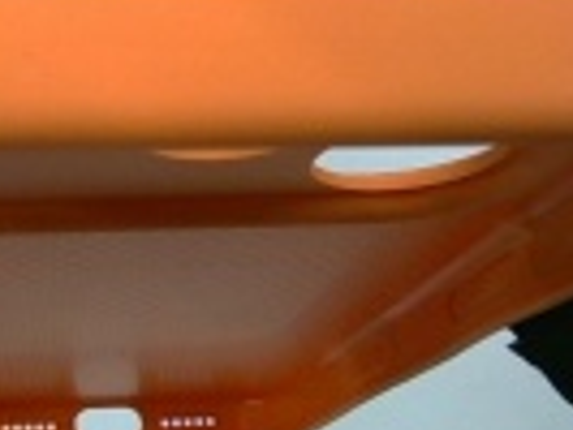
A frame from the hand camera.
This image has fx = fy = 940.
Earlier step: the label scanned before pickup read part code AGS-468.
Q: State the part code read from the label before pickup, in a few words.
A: AGS-468
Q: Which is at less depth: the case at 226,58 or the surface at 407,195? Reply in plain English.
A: I'd say the case at 226,58.
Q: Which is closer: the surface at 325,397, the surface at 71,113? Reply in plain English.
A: Closer: the surface at 71,113
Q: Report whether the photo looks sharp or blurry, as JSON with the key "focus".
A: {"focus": "blurry"}
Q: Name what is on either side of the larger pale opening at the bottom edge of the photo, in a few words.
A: rows of tiny holes
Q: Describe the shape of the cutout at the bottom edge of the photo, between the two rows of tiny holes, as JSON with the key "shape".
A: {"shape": "rounded rectangle"}
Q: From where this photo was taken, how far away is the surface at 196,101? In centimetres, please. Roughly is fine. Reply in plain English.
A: That's 5 centimetres.
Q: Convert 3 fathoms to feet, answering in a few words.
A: 18 feet
